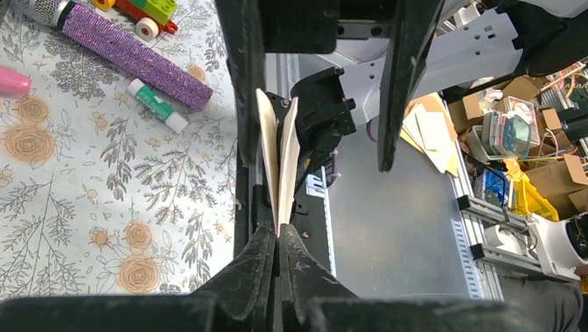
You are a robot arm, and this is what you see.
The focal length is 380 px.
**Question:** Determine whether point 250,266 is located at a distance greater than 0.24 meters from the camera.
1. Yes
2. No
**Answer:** 2.

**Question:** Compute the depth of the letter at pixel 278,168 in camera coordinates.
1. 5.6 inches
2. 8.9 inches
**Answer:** 1.

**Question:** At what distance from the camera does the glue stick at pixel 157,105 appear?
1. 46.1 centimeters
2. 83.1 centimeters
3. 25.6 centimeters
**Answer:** 1.

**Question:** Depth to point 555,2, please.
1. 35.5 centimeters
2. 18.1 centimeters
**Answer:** 1.

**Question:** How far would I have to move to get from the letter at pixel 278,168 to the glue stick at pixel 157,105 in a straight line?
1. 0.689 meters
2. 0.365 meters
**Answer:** 2.

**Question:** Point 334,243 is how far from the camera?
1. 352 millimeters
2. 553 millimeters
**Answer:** 2.

